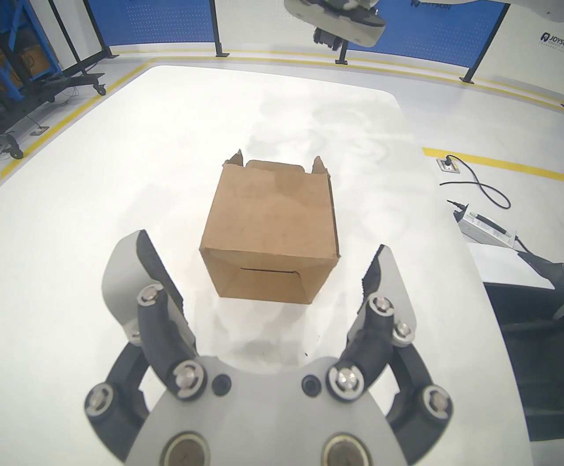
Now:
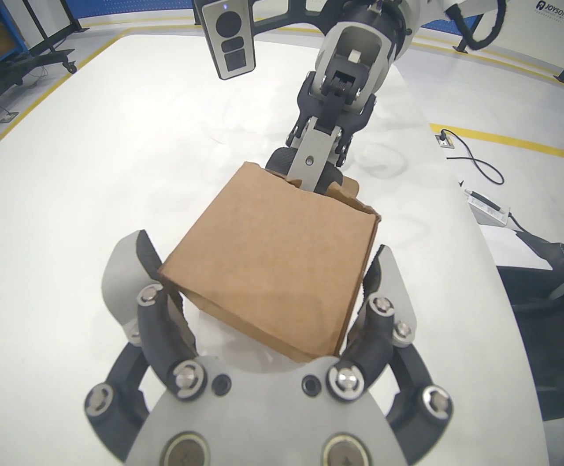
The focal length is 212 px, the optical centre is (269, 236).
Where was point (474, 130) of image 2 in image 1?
[480, 156]
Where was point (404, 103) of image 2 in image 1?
[398, 128]
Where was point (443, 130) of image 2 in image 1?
[448, 156]
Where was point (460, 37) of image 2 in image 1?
[466, 68]
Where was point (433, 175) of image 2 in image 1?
[420, 189]
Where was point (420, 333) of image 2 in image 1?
hidden
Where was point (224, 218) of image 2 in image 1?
[231, 202]
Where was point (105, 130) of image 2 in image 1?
[136, 143]
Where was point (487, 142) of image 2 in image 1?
[493, 167]
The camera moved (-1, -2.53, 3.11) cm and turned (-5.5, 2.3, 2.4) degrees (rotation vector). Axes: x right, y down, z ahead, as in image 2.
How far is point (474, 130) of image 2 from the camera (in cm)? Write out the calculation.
Match in image 1: (480, 156)
Lens distortion: too large to triangulate
Estimated depth ≈ 134.0 cm
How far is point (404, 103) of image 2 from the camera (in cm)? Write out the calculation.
Match in image 1: (398, 128)
Lens distortion: too large to triangulate
Estimated depth ≈ 33.6 cm
